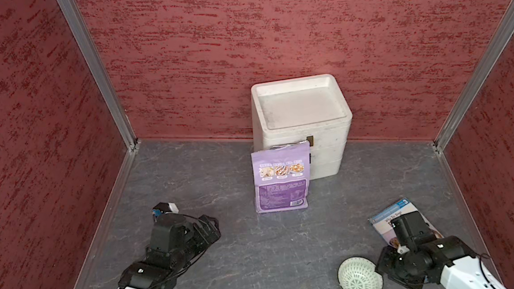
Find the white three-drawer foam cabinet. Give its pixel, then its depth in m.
(317, 111), 0.989 m
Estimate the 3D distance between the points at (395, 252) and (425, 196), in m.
0.412
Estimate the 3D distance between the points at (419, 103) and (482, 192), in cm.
35.8
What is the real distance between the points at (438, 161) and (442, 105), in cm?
20.9
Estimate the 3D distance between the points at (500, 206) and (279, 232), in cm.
65.6
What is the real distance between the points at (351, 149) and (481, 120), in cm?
42.3
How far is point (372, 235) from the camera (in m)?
0.990
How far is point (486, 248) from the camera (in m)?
1.013
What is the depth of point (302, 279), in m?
0.898
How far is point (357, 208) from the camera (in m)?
1.043
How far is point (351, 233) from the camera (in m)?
0.995
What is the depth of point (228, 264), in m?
0.923
